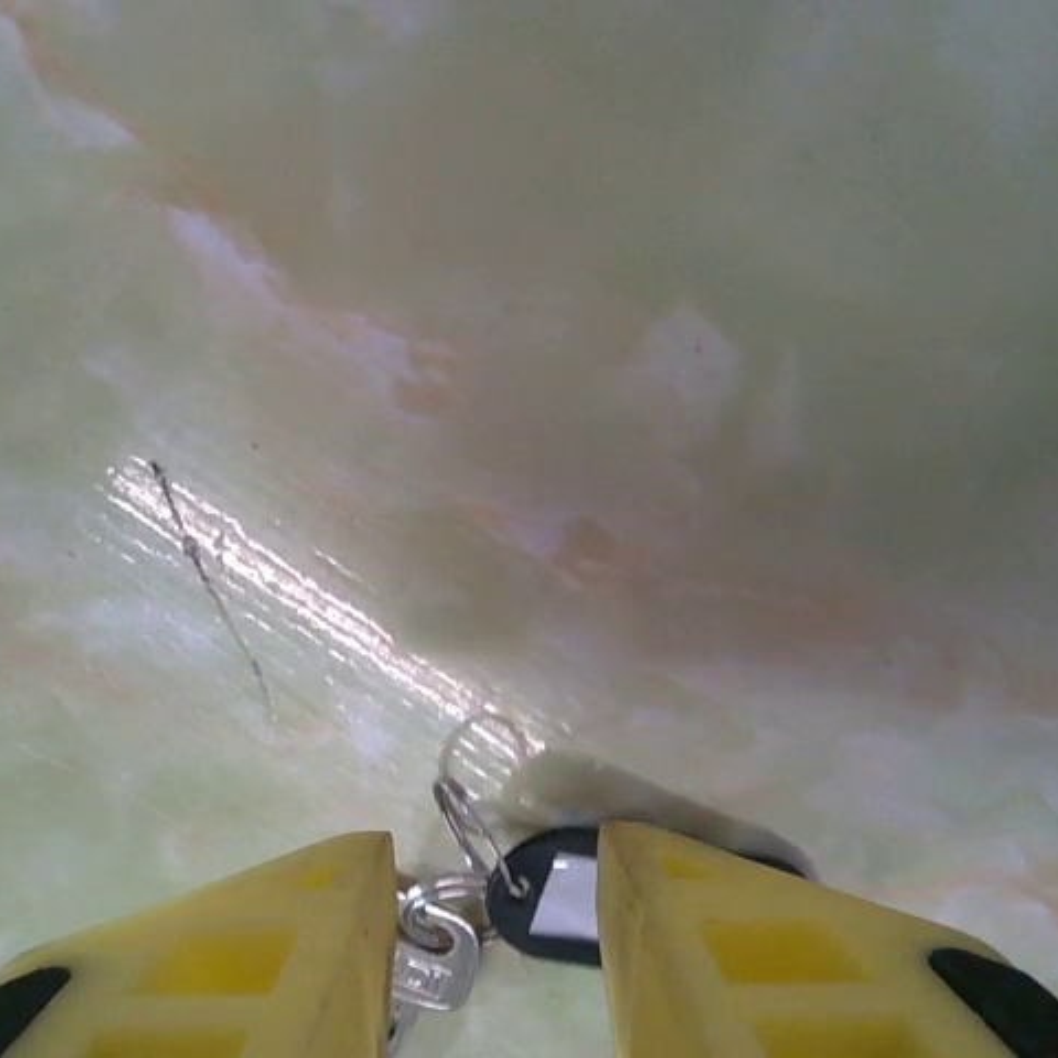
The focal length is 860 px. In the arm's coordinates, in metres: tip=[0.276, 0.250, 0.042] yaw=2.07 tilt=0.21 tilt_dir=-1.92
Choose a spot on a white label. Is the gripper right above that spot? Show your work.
White label: at (565, 913)
Spot straight below the gripper: (523, 730)
Gap right in the image ≈ 0.006 m
Gap up in the image ≈ -0.024 m
Image right, in the arm's axes = (cos(yaw), sin(yaw)) = (cos(2.07), sin(2.07)) = (-0.479, 0.878)
Image up, in the arm's axes = (-sin(yaw), cos(yaw)) = (-0.878, -0.479)
Move = gap right × image right + gap up × image up = 0.006 × (-0.479, 0.878) + (-0.024) × (-0.878, -0.479) = (0.018, 0.017) m
Goal = tip + move = (0.276, 0.250) + (0.018, 0.017) = (0.294, 0.267) m
Length of the move = √(0.018² + 0.017²) = 0.025 m
Lined up (within 0.02 m)? 0.025 ≥ 0.02, so no
